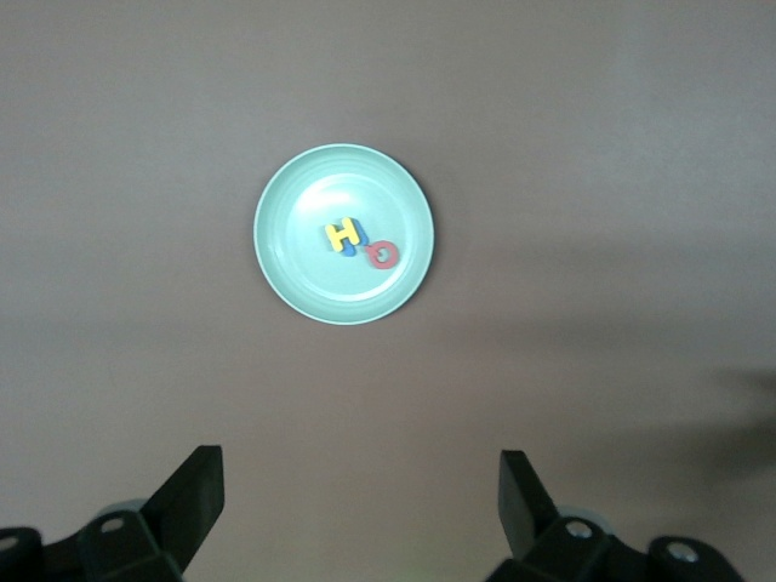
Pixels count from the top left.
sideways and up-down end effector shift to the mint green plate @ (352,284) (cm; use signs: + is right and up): [-3.6, 4.2]
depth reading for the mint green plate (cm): 54.8
